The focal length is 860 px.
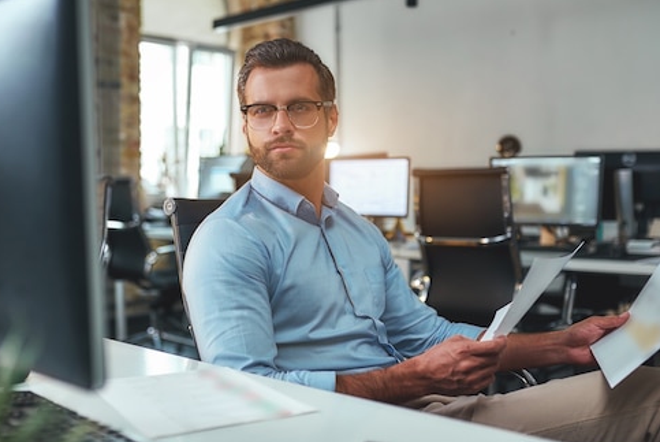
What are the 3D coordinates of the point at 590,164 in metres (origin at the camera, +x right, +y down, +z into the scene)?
(1.39, -0.30, 4.59)

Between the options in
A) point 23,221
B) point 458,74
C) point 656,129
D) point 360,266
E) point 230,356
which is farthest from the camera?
point 458,74

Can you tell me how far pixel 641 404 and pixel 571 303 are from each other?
250 cm

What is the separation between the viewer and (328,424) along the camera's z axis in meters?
1.05

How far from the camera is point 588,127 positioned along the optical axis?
21.8 feet

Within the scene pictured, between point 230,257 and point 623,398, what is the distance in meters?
0.74

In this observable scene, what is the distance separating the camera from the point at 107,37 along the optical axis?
6.50 m

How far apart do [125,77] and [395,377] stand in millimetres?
5573

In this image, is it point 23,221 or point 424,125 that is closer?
point 23,221

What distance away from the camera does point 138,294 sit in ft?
22.7

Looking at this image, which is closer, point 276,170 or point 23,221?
point 23,221

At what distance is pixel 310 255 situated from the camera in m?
1.77

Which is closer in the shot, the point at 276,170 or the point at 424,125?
the point at 276,170

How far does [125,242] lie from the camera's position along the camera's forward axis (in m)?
5.54

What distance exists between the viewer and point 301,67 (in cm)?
190

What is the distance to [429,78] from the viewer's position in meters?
7.64

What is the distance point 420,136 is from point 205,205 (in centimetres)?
580

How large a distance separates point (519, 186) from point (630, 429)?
11.1 ft

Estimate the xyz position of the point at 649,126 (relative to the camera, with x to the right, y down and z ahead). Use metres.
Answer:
(2.33, -0.69, 6.31)

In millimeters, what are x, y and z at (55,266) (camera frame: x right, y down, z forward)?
(-235, 39, 737)

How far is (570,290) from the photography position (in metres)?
3.90

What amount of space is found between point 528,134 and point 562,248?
284cm

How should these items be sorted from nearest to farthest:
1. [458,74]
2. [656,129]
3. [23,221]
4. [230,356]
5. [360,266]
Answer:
1. [23,221]
2. [230,356]
3. [360,266]
4. [656,129]
5. [458,74]
